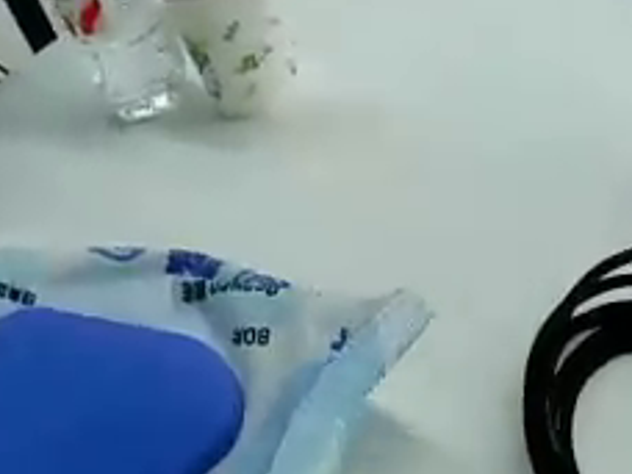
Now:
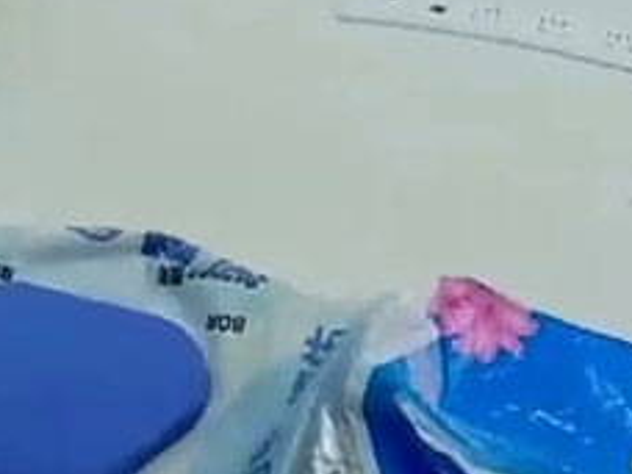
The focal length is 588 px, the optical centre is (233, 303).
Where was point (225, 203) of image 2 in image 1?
[586, 85]
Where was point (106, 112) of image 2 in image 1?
[451, 21]
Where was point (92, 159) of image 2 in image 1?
[460, 49]
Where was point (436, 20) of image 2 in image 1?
out of view
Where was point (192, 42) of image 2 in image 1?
out of view
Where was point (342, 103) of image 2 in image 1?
out of view
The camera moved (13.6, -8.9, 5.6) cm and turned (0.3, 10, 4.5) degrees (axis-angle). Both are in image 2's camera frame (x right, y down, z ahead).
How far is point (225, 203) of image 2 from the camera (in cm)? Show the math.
Same point in image 1: (586, 85)
Lens distortion: too large to triangulate
Depth ≈ 23.3 cm
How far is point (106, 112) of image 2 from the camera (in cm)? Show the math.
Same point in image 1: (451, 21)
Lens distortion: too large to triangulate
Depth ≈ 29.9 cm
